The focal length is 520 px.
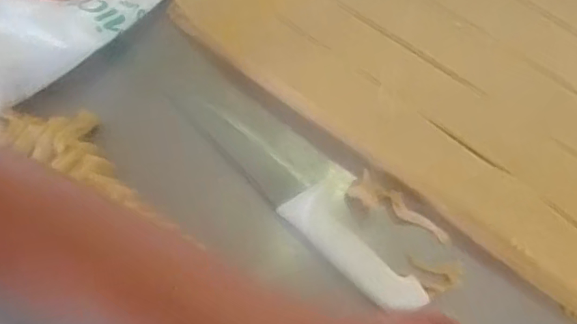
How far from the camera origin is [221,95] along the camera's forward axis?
18.86 inches

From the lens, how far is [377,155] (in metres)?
0.46

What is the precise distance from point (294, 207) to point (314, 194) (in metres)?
0.02

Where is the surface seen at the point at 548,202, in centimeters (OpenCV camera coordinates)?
(21.8, 3.4, 43.6)

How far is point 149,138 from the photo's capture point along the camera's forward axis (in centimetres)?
45.6

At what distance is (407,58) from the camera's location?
478mm

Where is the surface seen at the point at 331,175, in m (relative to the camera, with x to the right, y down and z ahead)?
(0.038, 0.012, 0.461)

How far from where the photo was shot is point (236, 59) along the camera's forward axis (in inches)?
19.24

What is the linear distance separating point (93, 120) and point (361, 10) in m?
0.26

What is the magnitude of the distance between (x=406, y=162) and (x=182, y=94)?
21.1 centimetres

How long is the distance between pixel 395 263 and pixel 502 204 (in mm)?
103

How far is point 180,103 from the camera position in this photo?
0.47 meters

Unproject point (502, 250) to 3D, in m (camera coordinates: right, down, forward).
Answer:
(0.179, 0.075, 0.436)

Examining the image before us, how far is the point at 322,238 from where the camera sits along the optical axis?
0.45m

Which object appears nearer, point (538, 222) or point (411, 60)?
point (538, 222)

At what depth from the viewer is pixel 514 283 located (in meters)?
0.44

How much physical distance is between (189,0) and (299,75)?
137 mm

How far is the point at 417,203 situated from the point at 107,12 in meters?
0.33

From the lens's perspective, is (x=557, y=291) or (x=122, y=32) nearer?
(x=557, y=291)

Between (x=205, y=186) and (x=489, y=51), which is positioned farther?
(x=489, y=51)

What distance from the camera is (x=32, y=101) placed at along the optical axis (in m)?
0.47
